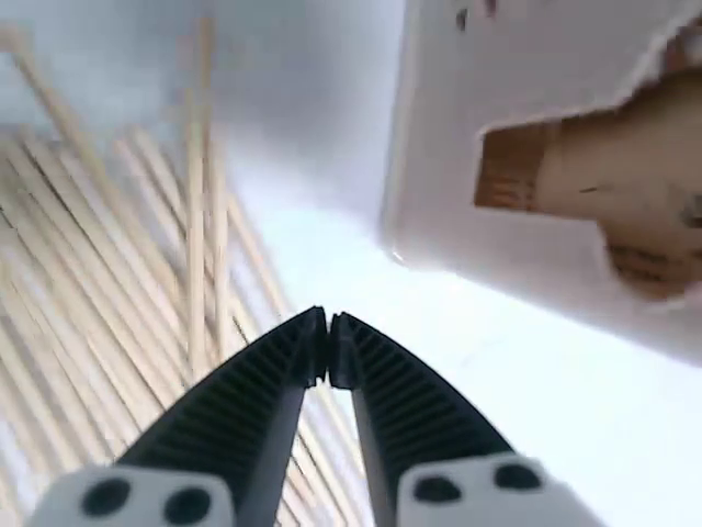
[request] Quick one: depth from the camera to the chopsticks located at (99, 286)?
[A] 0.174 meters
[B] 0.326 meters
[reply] A
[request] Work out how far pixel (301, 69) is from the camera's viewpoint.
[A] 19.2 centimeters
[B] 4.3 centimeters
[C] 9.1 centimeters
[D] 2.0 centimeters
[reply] A
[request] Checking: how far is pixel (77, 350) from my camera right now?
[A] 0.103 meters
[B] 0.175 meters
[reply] B
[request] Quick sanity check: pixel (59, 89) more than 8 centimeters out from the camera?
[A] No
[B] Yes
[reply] B
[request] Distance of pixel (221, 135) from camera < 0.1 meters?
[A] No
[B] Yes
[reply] A
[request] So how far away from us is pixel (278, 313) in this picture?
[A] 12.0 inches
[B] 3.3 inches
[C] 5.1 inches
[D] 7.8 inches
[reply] D
